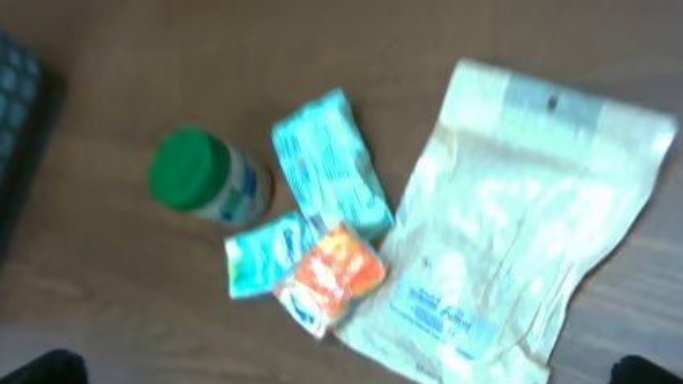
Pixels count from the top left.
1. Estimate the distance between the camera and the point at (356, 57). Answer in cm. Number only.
47.2
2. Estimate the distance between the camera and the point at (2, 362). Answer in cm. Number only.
60.1
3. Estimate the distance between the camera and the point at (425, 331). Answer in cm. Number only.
34.2
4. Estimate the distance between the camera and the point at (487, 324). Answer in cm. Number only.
32.7
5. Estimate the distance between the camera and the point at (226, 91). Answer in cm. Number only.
54.3
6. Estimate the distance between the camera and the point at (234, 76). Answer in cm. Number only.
54.2
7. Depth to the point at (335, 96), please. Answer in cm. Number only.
42.8
